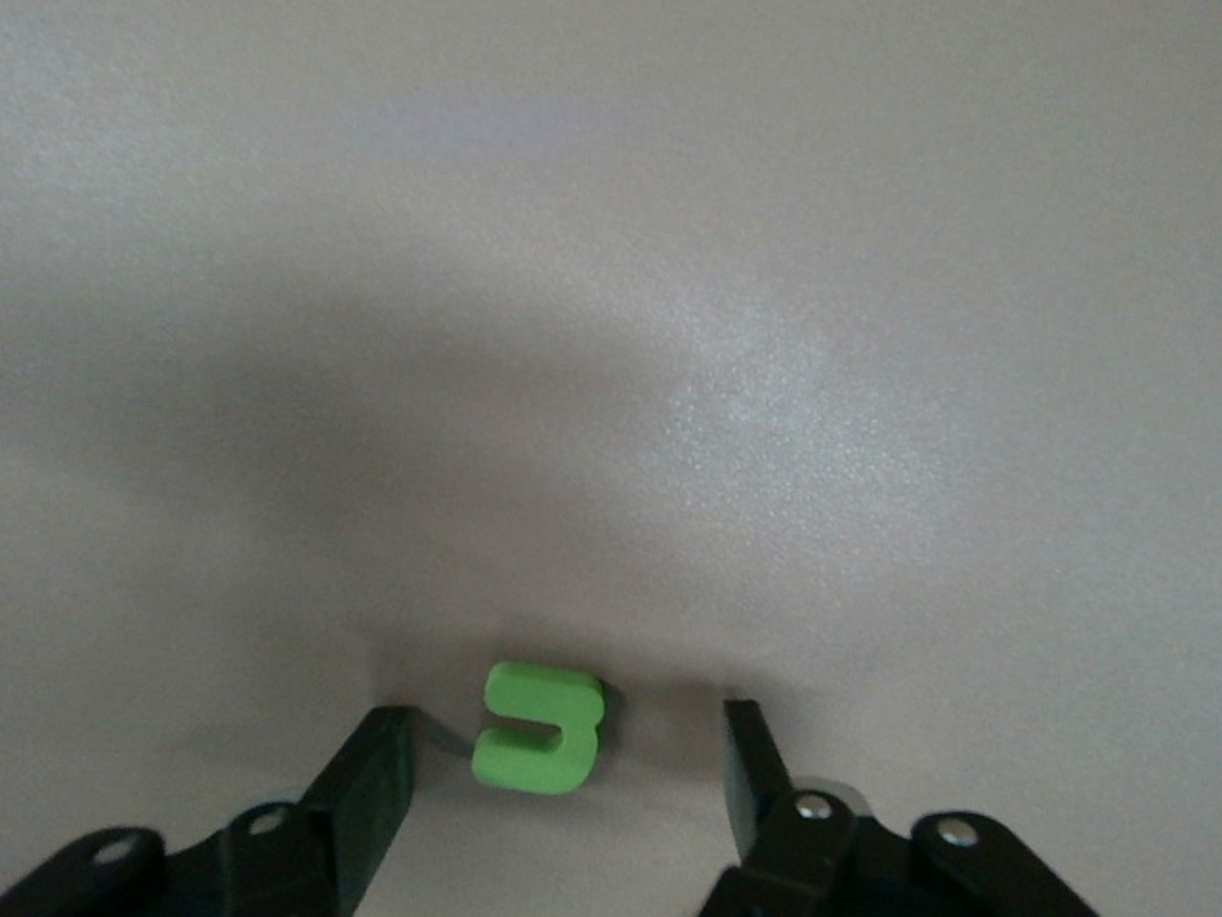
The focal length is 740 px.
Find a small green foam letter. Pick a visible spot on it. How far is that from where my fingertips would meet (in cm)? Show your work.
Where the fingertips would meet: pixel (566, 730), depth: about 16.4 cm
Small green foam letter: pixel (562, 698), depth: about 14.5 cm
Ahead = object depth - fingertip depth = 14.5 - 16.4 = -1.9 cm
Right of the fingertips: about 0.0 cm
Down from the fingertips: about -1.3 cm
Straight-line distance = sqrt(ahead^2 + right^2 + down^2) = sqrt((-1.9)^2 + 0.0^2 + (-1.3)^2) = 2.3 cm
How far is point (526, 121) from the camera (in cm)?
14.2
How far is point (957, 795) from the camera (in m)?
0.16
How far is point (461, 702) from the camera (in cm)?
15.0
